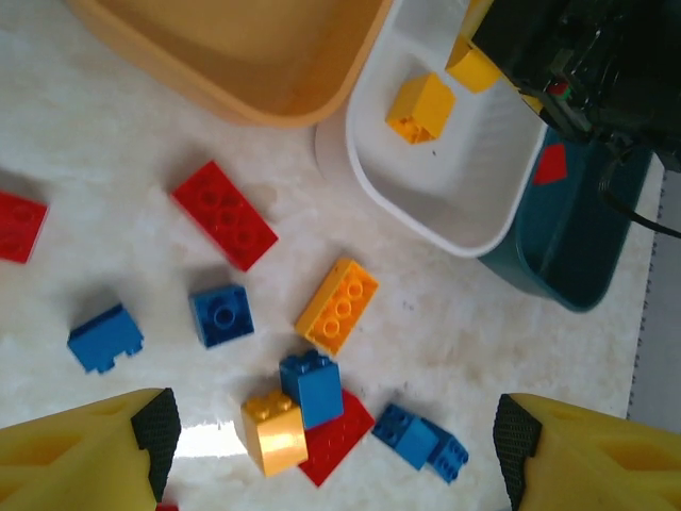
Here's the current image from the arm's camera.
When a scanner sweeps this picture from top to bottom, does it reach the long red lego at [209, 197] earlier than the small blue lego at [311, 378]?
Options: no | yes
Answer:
yes
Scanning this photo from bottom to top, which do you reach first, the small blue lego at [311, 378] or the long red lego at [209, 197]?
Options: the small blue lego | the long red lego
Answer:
the small blue lego
